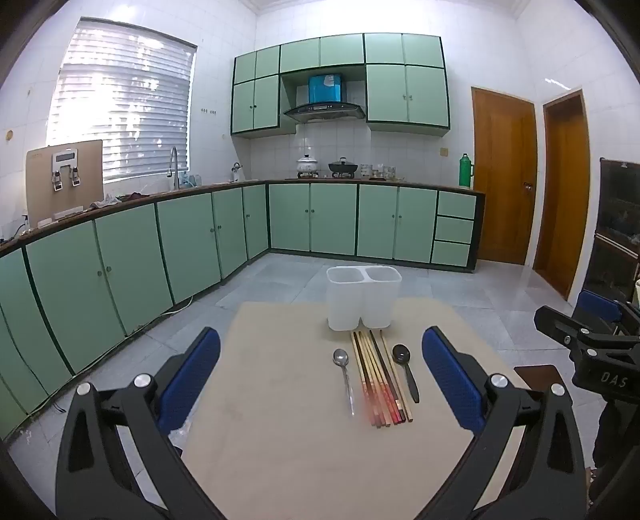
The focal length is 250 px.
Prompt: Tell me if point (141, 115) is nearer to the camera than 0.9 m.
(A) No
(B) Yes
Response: A

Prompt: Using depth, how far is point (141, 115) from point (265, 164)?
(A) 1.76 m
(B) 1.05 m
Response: A

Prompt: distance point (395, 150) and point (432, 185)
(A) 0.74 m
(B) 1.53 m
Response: A

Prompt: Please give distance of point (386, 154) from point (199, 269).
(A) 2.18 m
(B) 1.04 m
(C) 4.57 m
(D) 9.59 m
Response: A

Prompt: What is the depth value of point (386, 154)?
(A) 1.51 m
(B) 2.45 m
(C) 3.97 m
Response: B

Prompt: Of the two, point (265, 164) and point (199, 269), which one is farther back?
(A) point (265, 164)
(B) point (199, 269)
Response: A

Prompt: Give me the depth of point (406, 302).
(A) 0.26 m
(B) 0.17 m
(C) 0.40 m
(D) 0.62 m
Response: D

